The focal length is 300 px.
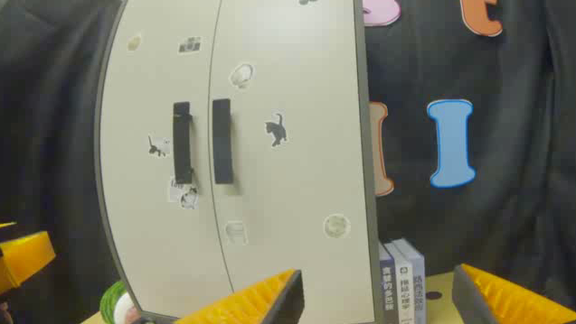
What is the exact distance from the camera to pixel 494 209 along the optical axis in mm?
751

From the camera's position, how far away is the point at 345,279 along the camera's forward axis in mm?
459

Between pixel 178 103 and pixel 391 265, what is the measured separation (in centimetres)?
51.4

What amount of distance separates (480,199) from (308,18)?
2.553 feet

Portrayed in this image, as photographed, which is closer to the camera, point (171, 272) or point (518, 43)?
point (171, 272)

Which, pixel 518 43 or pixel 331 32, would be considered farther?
pixel 518 43

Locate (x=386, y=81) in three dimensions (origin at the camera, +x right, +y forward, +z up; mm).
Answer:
(278, 779, 269)

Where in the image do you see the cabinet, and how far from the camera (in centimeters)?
[246,135], 46.4 centimeters

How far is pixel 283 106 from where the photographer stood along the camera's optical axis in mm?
454

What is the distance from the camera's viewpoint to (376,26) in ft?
2.535

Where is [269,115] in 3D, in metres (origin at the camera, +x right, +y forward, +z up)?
(-0.031, 0.458, 0.083)

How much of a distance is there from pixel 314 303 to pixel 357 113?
1.275 feet

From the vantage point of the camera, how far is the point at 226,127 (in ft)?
1.415

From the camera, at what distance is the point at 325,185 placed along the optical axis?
1.480 feet

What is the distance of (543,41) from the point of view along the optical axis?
2.013ft

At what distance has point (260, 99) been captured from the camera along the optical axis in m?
0.459

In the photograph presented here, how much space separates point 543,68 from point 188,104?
1.037 metres
